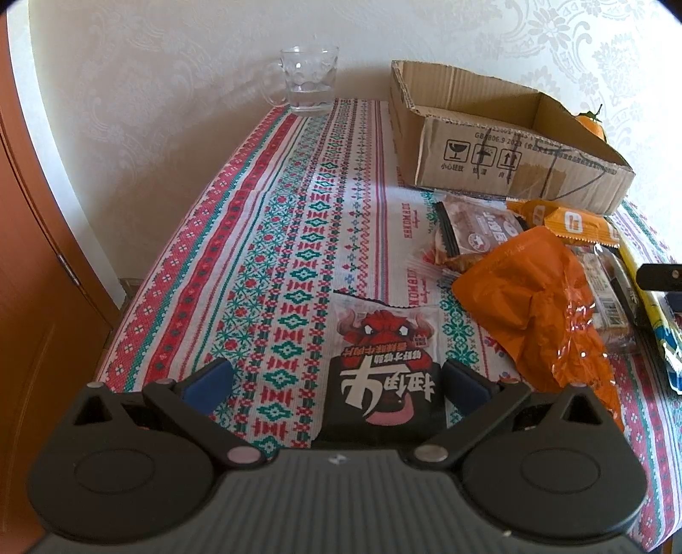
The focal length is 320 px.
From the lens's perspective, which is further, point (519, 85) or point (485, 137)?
point (519, 85)

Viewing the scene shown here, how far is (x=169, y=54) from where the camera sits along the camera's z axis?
359 mm

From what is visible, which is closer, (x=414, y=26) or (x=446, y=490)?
(x=446, y=490)

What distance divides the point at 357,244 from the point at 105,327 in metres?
0.853

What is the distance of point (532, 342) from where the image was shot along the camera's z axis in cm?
14.0

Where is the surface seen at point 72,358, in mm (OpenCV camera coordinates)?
(-661, 180, 573)

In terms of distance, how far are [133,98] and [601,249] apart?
2.294 ft

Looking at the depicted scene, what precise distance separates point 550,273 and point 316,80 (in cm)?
36.3

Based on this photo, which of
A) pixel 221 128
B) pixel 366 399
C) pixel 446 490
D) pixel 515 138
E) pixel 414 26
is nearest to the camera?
pixel 446 490

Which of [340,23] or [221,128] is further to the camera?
[221,128]

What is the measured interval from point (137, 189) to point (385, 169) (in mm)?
560

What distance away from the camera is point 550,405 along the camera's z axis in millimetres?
75

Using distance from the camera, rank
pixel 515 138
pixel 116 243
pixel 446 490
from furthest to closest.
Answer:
1. pixel 116 243
2. pixel 515 138
3. pixel 446 490

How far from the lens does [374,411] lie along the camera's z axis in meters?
0.114

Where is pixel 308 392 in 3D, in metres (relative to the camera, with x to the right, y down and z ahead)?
(-0.013, 0.050, 0.143)

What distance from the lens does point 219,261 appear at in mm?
201

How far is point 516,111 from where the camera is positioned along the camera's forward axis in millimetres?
380

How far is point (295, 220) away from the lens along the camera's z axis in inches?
9.07

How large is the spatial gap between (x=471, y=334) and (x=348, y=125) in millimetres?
306

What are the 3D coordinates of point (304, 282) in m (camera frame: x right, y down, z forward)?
(-0.019, -0.002, 0.189)

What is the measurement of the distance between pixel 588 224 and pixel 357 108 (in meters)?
0.359

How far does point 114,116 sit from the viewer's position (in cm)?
43.2

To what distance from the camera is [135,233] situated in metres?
0.656
